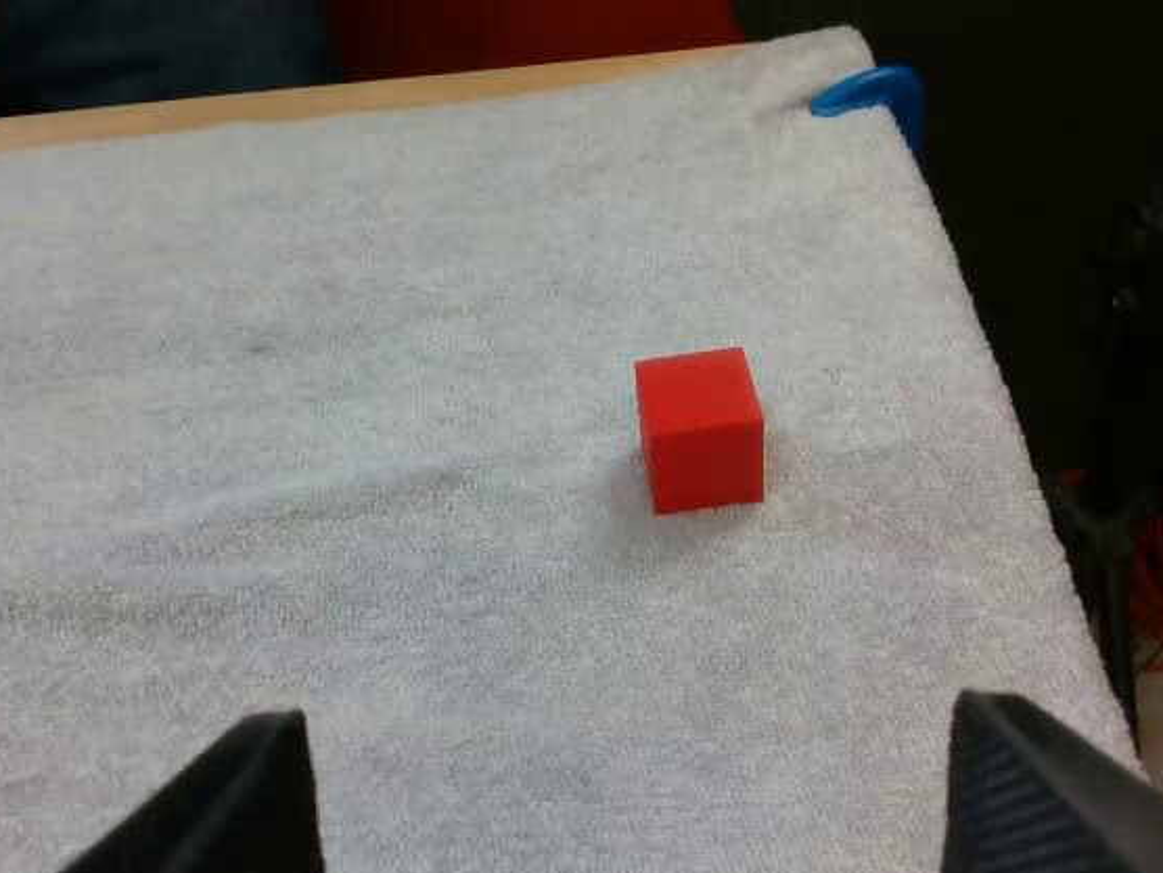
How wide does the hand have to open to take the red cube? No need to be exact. around 4 centimeters
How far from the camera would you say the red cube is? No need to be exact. around 43 centimeters
